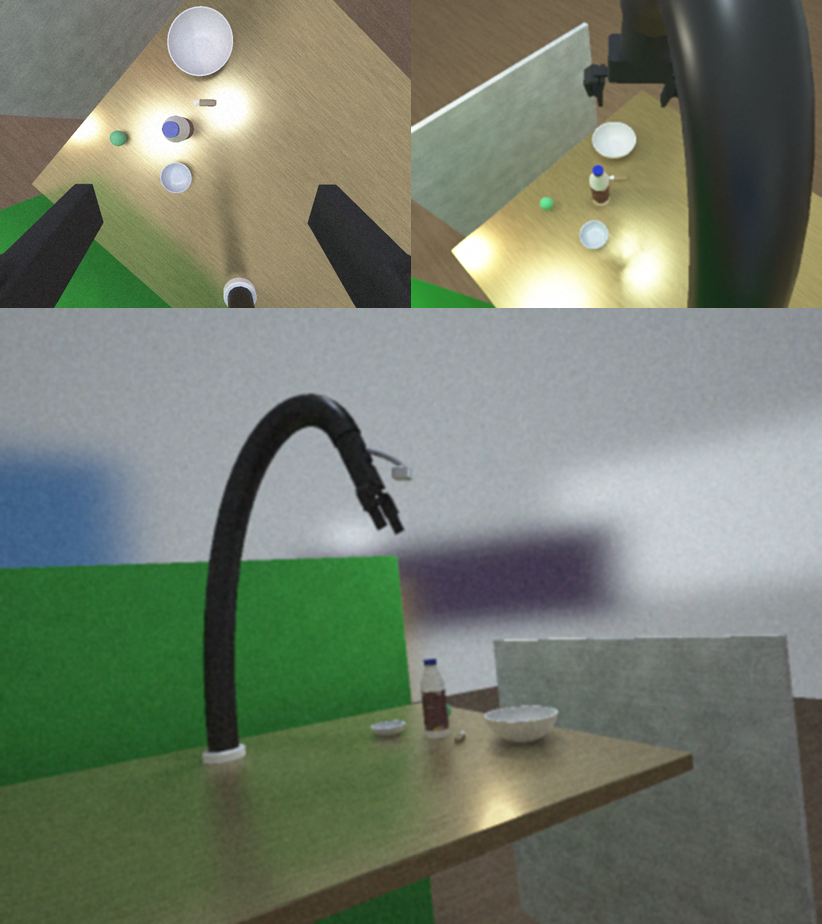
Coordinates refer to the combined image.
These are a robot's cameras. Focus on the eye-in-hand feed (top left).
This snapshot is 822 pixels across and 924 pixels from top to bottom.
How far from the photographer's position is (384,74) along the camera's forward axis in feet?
1.69

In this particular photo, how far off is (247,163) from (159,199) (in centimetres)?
25.7

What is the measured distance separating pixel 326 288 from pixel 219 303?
298mm

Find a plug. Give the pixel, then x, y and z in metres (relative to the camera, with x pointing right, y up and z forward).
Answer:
(205, 102), at (-0.001, 0.127, 0.534)

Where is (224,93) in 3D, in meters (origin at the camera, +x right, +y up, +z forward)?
(0.049, 0.152, 0.540)

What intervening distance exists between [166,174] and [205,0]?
437 millimetres

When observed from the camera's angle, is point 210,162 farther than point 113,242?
No

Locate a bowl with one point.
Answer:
(175,177)

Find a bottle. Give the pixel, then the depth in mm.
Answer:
(174,129), 386 mm

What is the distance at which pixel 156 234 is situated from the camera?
1.954 ft

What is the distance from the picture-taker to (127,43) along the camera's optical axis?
1.01 meters

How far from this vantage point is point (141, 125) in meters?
0.56

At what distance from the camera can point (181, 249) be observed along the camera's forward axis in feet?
1.96

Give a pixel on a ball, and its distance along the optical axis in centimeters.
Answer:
(117, 138), 52.8 centimeters

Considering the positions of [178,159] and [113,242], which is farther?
[113,242]

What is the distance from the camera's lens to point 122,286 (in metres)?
0.69

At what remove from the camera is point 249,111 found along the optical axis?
54.3cm

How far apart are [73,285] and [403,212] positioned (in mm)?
891

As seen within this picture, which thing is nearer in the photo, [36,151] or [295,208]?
[295,208]

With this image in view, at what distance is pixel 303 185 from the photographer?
1.834 feet

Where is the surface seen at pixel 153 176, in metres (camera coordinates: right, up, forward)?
(-0.138, -0.059, 0.575)
